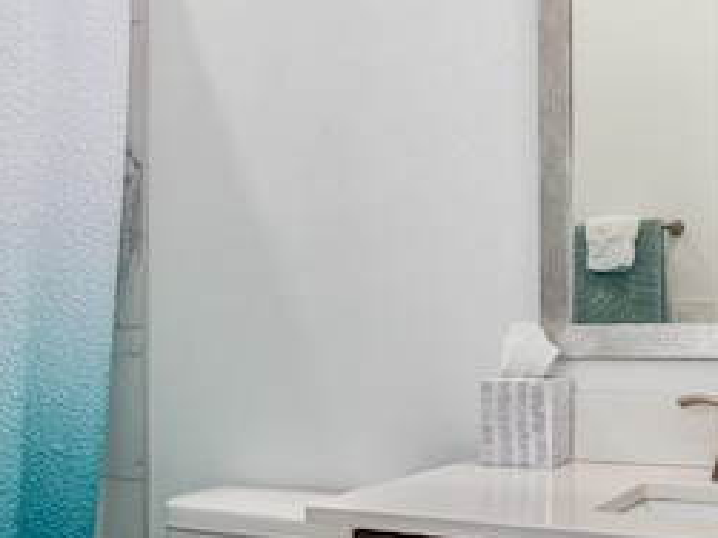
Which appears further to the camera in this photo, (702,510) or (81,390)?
(81,390)

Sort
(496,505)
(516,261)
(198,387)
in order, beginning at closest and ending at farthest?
1. (496,505)
2. (516,261)
3. (198,387)

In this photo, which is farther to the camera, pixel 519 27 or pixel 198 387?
pixel 198 387

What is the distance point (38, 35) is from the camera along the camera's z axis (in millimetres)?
1749

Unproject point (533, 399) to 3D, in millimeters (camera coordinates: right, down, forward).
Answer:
(252, 189, 1429)

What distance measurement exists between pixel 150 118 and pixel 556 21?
85cm

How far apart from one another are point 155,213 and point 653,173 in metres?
0.98

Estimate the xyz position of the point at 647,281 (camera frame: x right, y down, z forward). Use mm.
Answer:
(434, 21, 1495)

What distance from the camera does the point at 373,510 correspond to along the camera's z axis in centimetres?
109

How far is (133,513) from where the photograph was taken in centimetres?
197

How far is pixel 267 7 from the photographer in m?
1.88

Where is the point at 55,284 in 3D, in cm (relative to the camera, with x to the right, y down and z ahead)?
(-54, 3, 178)

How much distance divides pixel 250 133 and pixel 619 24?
27.5 inches

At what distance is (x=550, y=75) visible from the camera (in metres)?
1.57

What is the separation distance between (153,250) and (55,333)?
0.95ft

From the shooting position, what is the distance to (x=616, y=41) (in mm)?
1547

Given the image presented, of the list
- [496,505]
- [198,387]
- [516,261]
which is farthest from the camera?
[198,387]

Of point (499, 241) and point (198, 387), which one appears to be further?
point (198, 387)

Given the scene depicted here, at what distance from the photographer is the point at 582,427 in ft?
4.95

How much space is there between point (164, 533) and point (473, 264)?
84 cm

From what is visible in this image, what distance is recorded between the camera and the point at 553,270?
61.2 inches

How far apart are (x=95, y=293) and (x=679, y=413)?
41.4 inches

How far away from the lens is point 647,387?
4.86 ft
